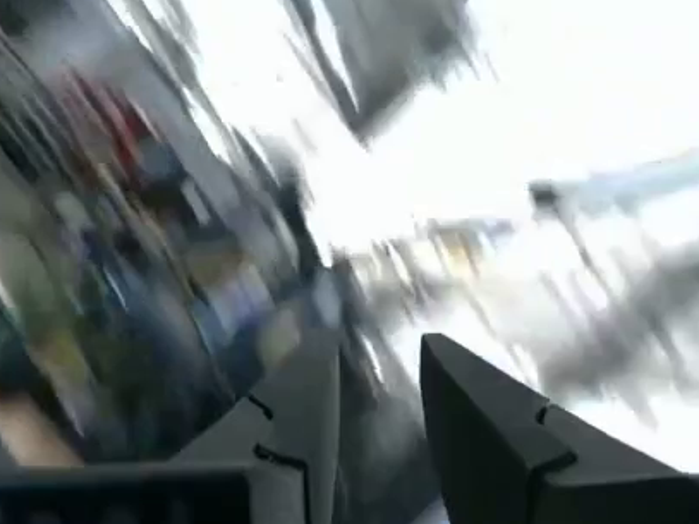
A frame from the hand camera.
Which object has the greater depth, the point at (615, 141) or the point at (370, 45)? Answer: point at (370, 45)
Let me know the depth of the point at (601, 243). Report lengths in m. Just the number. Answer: 2.30
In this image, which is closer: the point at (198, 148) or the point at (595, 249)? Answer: point at (595, 249)
